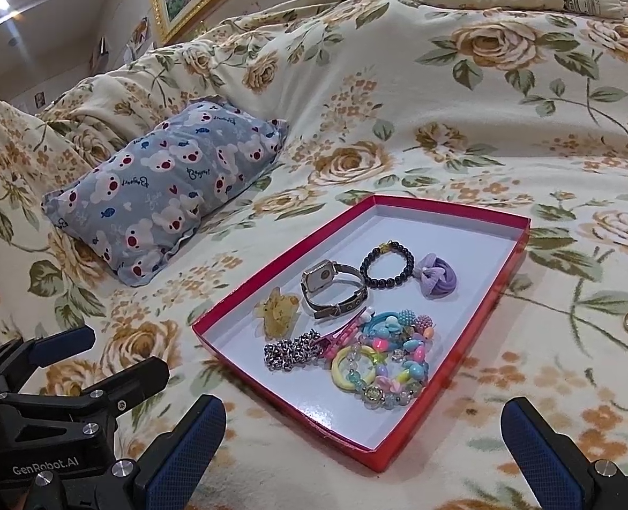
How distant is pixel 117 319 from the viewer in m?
0.460

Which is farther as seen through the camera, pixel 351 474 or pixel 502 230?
pixel 502 230

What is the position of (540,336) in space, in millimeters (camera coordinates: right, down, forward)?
(162, 54, 190)

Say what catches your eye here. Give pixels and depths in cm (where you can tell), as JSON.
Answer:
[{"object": "yellow hair clip", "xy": [277, 313], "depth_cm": 27.6}, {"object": "dark bead bracelet", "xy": [387, 267]}, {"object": "bed", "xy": [462, 112], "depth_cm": 53.0}, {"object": "red box", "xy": [484, 305], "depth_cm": 21.0}, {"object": "blue pillow", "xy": [167, 187], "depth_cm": 62.2}, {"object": "watch", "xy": [328, 289], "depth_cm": 32.3}]

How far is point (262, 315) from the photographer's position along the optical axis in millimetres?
283

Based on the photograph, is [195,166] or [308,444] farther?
[195,166]

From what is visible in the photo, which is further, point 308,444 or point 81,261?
point 81,261

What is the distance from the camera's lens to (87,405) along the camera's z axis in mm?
103

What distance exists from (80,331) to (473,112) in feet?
2.118

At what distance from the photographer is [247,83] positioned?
34.24 inches

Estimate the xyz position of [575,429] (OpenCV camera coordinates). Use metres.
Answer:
(0.141, 0.091, 0.118)

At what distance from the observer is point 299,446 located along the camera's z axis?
167 mm

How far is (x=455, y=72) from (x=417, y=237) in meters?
0.397

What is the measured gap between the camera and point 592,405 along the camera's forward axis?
12.4 cm

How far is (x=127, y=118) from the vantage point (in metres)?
0.721

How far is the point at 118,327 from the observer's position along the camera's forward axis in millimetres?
441

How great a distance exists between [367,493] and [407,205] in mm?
338

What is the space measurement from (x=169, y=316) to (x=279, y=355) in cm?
24.3
